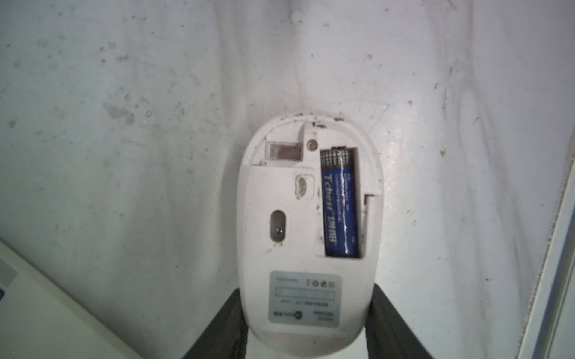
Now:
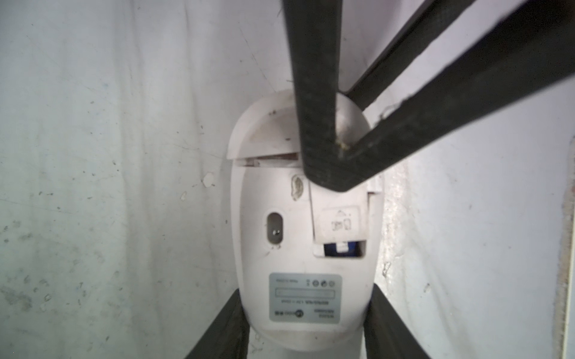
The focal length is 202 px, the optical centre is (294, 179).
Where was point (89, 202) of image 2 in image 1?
[187, 25]
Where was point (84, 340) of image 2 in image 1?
[188, 145]
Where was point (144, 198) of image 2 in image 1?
[240, 25]
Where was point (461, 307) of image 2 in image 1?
[500, 135]
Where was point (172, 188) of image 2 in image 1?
[266, 18]
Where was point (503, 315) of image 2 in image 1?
[531, 143]
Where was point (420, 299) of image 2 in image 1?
[470, 127]
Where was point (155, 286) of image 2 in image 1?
[250, 104]
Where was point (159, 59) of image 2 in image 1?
out of view
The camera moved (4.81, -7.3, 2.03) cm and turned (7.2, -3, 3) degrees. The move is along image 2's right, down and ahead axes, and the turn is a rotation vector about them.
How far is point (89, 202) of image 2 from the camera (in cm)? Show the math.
In image 1: (187, 25)
Lens distortion: small, but non-square pixels can throw off triangulation
Estimated depth ≈ 10.2 cm
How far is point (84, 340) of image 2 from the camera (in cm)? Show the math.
In image 1: (188, 145)
Lens distortion: small, but non-square pixels can throw off triangulation
Estimated depth ≈ 9.7 cm
